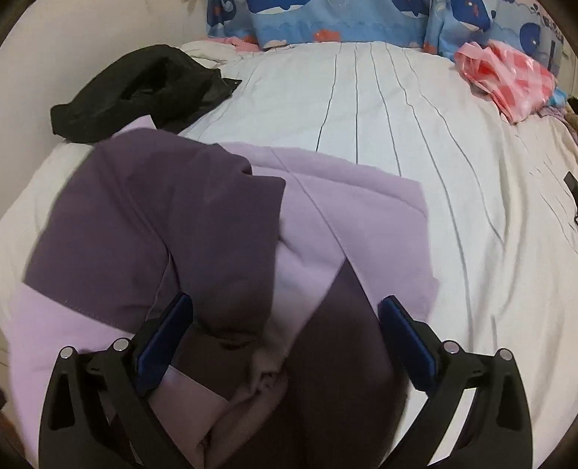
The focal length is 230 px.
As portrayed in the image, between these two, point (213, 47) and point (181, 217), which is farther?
point (213, 47)

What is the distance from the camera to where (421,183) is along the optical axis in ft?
0.795

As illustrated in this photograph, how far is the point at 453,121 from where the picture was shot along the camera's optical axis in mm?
309

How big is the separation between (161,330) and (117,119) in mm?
518

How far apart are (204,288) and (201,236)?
0.088ft

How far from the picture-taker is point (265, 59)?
60.2 cm

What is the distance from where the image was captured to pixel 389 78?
1.405 feet

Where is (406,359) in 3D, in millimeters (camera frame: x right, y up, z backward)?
(48, -51, -74)

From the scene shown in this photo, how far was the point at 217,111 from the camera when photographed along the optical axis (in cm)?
47.9

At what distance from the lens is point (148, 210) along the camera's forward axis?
4.72 inches

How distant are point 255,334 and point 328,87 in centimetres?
53.3

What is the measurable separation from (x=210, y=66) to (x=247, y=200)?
0.815m

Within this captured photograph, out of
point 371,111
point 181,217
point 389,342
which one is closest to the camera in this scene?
point 389,342

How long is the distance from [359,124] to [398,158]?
0.105m

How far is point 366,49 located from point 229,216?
2.443 ft

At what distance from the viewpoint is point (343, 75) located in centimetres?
46.0

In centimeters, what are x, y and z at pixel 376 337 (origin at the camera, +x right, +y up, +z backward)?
(4.2, -4.9, -9.6)

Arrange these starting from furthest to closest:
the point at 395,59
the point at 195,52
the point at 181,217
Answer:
the point at 195,52
the point at 395,59
the point at 181,217

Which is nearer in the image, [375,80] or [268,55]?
[375,80]

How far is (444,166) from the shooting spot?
0.251 meters

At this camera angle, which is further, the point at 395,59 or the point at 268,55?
the point at 268,55

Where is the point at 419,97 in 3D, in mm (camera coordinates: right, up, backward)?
(284, 298, -370)

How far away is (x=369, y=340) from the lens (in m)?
0.095
